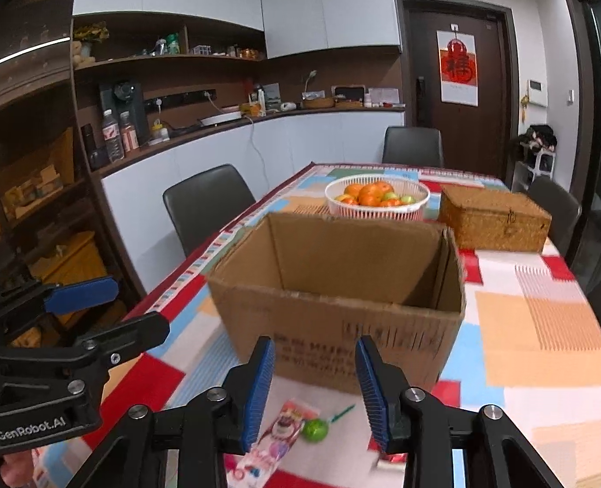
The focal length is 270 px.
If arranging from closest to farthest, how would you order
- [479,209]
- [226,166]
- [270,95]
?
[479,209] → [226,166] → [270,95]

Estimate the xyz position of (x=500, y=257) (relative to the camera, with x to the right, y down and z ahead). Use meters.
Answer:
(0.414, 0.018, 0.452)

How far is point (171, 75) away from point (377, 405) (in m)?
1.932

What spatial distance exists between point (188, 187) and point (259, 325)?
31.73 inches

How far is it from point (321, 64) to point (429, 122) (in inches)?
41.39

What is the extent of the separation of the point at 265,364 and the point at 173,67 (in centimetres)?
192.2

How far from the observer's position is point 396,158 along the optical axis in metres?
1.569

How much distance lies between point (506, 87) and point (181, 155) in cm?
246.5

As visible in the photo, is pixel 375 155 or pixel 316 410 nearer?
pixel 316 410

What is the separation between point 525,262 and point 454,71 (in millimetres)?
2126

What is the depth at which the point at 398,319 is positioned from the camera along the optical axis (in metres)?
0.182

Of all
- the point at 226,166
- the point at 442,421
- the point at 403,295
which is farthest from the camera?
the point at 226,166

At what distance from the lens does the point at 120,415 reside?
0.252 metres

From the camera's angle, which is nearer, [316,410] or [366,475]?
[366,475]

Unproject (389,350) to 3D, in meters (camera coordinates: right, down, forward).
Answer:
(0.073, 0.086, 0.201)

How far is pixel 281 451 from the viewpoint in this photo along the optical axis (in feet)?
0.689

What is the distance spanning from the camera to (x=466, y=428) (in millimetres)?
56

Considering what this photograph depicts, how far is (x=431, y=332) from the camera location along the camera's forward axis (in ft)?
0.577

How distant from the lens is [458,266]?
21.0cm

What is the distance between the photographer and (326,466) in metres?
0.198

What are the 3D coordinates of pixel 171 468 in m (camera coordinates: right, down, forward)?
(-0.149, 0.240, 0.196)

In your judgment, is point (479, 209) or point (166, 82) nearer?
point (479, 209)

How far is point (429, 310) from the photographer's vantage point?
0.323 meters
